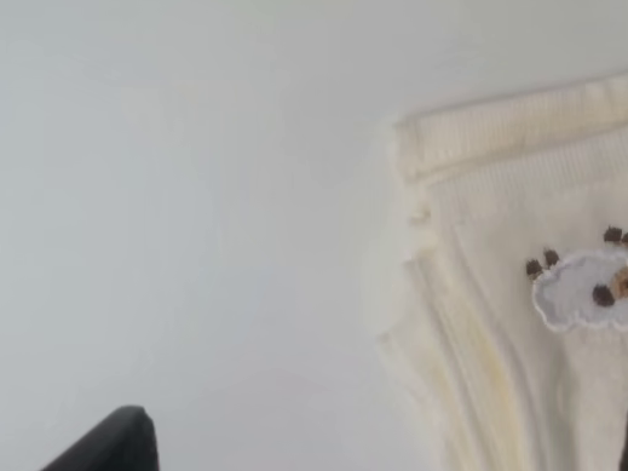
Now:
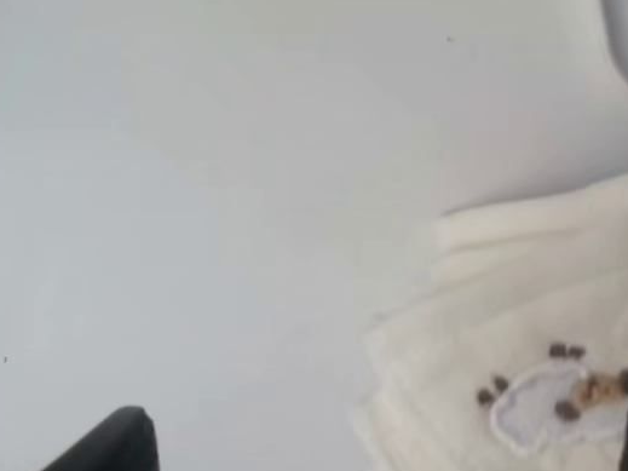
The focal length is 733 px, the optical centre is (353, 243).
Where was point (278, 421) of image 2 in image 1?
[244, 438]
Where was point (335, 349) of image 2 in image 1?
[312, 353]
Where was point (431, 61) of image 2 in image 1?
out of view
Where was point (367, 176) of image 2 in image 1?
[351, 138]
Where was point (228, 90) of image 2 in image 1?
[164, 22]
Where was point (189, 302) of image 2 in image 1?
[126, 297]
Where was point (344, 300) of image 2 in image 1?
[322, 294]
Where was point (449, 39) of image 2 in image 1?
out of view
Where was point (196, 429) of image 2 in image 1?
hidden
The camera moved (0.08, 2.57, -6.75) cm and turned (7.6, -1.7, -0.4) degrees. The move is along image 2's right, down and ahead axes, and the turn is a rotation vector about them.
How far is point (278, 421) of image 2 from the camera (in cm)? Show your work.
Match in image 1: (244, 438)
Lens distortion: small
Corrected for the turn = (244, 438) rotated by (-7.6, 1.7, 0.4) degrees = (260, 545)
Disparity in y = 545 - 421 = 124 px
Pixels from centre = 545 - 243 = 302 px
Depth = (focal length · move down - pixels from centre · move ahead) / disparity = (733 · 2.57 - 302 · (-6.75)) / 124 = (1883.81 - (-2038.5)) / 124 = 3922.31 / 124 = 31.6 cm
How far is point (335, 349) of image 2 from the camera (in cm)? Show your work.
Match in image 1: (312, 353)
Lens distortion: small
Corrected for the turn = (312, 353) rotated by (-7.6, 1.7, 0.4) degrees = (332, 455)
Disparity in y = 455 - 349 = 106 px
Pixels from centre = 455 - 243 = 212 px
Depth = (focal length · move down - pixels from centre · move ahead) / disparity = (733 · 2.57 - 212 · (-6.75)) / 106 = (1883.81 - (-1431)) / 106 = 3314.81 / 106 = 31.3 cm
